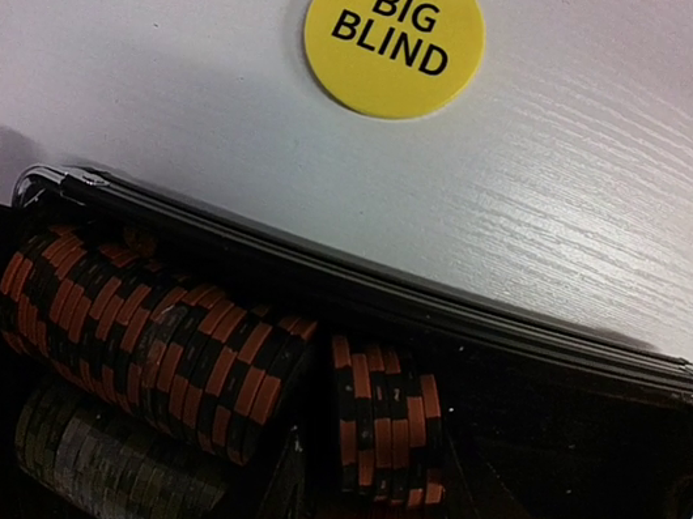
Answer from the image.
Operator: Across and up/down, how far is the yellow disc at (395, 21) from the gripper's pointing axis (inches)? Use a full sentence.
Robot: Move the gripper 0.3 inches to the right and 3.3 inches up.
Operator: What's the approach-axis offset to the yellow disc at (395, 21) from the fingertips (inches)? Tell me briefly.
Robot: 2.5 inches forward.
